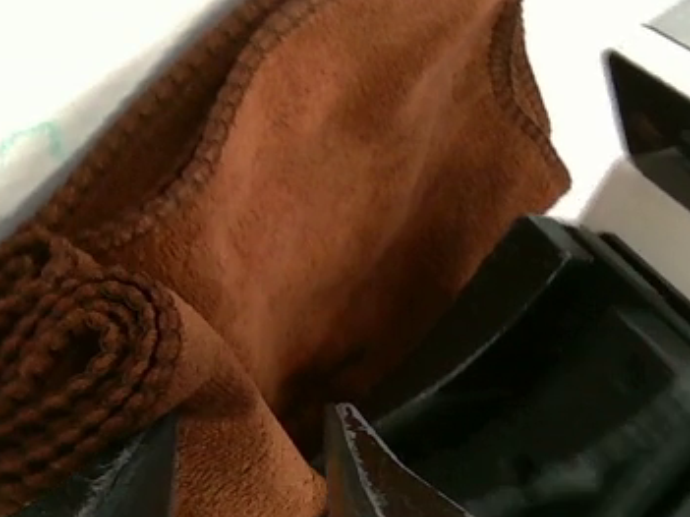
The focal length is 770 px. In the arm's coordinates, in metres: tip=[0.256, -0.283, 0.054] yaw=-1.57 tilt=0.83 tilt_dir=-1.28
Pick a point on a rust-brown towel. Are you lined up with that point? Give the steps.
Rust-brown towel: at (284, 211)
Going straight down, the gripper lands at: (235, 400)
Error right in the picture ≈ 0.038 m
Error up in the picture ≈ 0.017 m
Picture right, in the arm's axes = (cos(yaw), sin(yaw)) = (cos(-1.57), sin(-1.57)) = (0.001, -1.000)
Picture up, in the arm's axes = (-sin(yaw), cos(yaw)) = (1.000, 0.001)
Move = error right * picture right + error up * picture up = 0.038 * (0.001, -1.000) + 0.017 * (1.000, 0.001) = (0.017, -0.038) m
Target = tip + move = (0.256, -0.283) + (0.017, -0.038) = (0.273, -0.321) m
Distance to move = sqrt(0.017^2 + (-0.038)^2) = 0.042 m
Lined up (within 0.02 m)? 0.042 >= 0.02, so no
